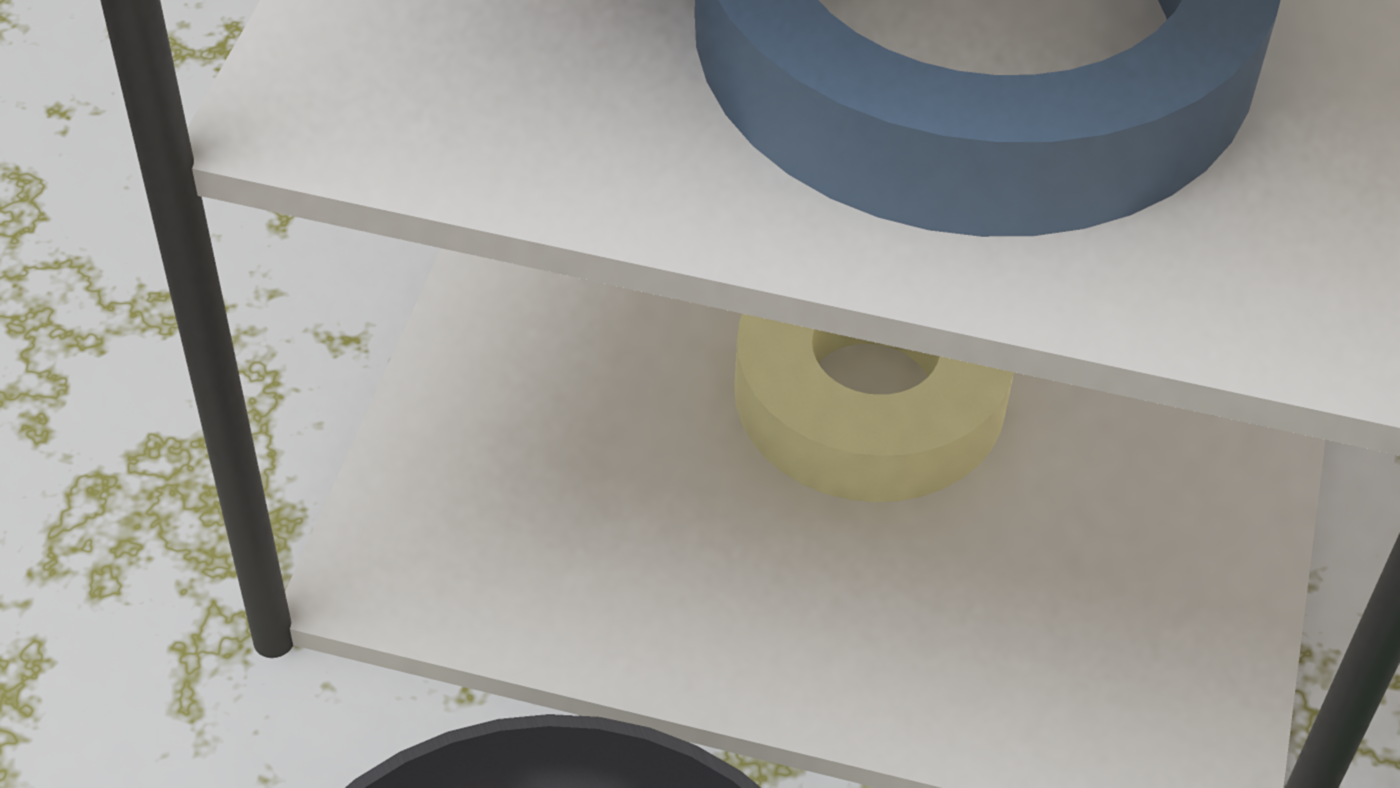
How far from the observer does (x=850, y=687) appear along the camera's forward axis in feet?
1.76

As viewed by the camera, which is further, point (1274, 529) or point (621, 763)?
point (1274, 529)

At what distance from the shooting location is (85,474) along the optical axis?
0.58 m

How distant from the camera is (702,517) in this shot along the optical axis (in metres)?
0.56

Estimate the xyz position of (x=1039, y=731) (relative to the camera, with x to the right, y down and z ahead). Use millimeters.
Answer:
(78, 77, 530)

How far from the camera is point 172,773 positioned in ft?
1.73

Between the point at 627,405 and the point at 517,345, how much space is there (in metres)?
0.04

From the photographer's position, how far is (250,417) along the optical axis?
0.59 metres

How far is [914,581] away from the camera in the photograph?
55.5cm

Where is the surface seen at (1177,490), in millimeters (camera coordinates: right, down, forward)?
(118, 24, 573)

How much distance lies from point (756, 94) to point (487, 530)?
17.9cm

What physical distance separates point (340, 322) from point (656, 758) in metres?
0.17

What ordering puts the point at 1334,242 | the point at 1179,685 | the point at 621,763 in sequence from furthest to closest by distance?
the point at 1179,685
the point at 621,763
the point at 1334,242

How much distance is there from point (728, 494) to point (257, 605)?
4.65 inches

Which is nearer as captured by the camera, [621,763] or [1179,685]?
[621,763]

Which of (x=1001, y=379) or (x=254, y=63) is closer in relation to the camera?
(x=254, y=63)

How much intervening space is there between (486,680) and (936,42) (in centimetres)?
18.7

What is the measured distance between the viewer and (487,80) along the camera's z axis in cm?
43.8

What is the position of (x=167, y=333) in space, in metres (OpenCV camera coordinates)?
(-0.140, -0.016, 0.606)

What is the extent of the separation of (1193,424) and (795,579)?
0.11 metres

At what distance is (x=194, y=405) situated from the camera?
0.59m

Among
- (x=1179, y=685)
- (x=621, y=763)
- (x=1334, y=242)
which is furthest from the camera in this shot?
(x=1179, y=685)

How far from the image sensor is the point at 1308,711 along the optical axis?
0.54 m
